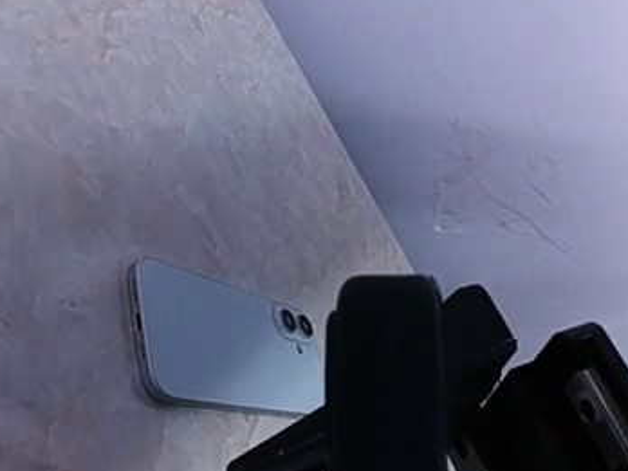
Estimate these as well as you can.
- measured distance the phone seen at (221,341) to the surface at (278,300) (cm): 9
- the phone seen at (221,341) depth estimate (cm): 32
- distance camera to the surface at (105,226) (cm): 29
